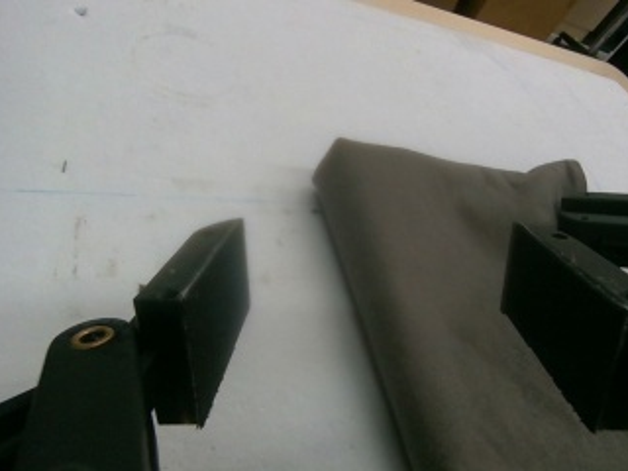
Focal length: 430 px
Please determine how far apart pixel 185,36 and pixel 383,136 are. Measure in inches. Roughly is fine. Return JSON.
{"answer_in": 5}
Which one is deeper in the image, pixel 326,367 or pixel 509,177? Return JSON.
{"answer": "pixel 509,177"}
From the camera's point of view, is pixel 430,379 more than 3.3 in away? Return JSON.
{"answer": true}
